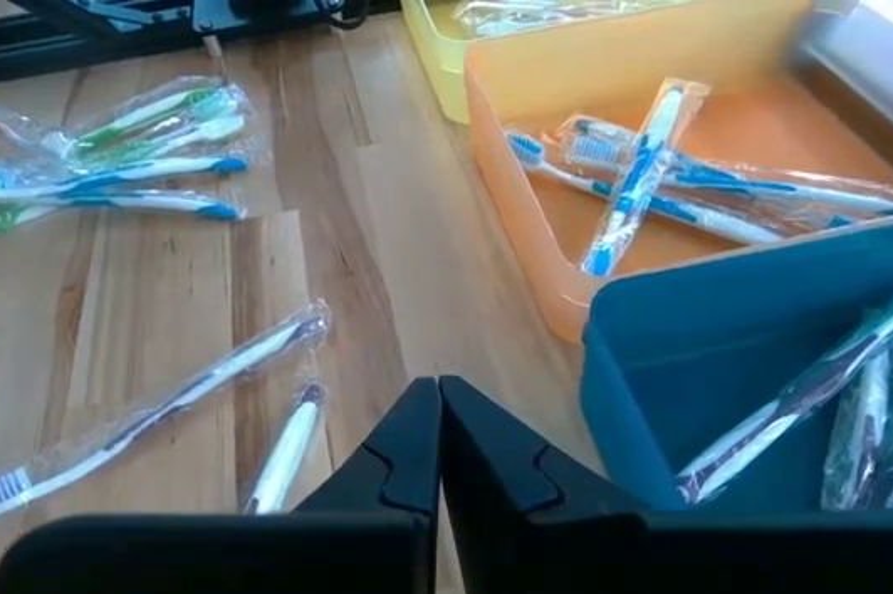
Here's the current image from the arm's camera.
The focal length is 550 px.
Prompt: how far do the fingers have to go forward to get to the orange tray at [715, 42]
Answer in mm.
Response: About 295 millimetres

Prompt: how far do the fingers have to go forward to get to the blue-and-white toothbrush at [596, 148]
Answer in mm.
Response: About 249 millimetres

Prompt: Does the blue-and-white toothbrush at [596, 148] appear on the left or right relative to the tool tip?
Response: Right

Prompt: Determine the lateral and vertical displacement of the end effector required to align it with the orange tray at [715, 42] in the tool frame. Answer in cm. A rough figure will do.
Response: Right by 20 centimetres, then up by 9 centimetres

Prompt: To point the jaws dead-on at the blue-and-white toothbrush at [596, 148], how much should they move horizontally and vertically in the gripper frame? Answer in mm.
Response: Right by 114 millimetres, then up by 27 millimetres

